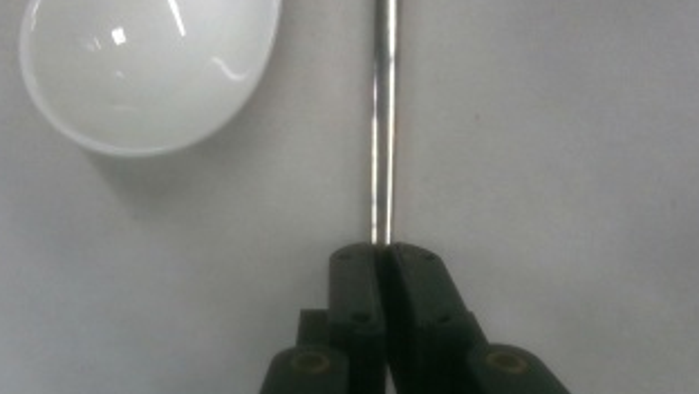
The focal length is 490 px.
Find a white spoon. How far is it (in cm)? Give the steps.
Location: (146, 63)
Edge pixels: (21, 69), (263, 69)
Size in pixels = 263 - 21 = 242 px
Real size ~ 5.3 cm
Distance = focal length * real size / size in pixels = 490 * 5.3 / 242 = 10.7 cm
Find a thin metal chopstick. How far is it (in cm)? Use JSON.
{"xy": [379, 115], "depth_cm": 10.7}
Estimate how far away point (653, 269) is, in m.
0.110
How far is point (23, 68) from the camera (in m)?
0.105
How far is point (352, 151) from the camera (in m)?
0.108
